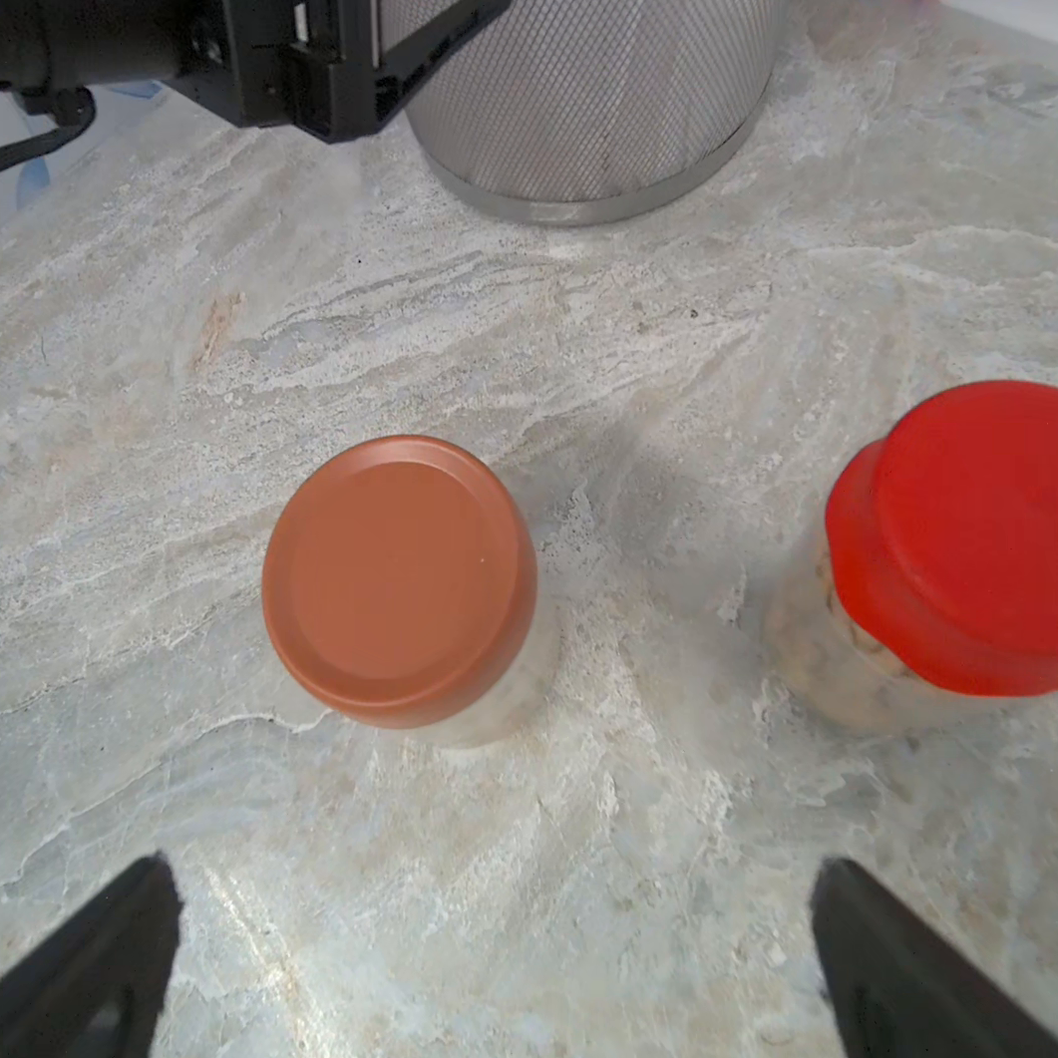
Q: I'd like to know the width of the brown lid at pixel <402, 570>.
[1] 155 mm
[2] 303 mm
[3] 79 mm
A: 3
Q: Which is nearer to us in this shot, the brown lid at pixel <402, 570> or the jar at pixel <994, 557>?
[1] the jar
[2] the brown lid
A: 1
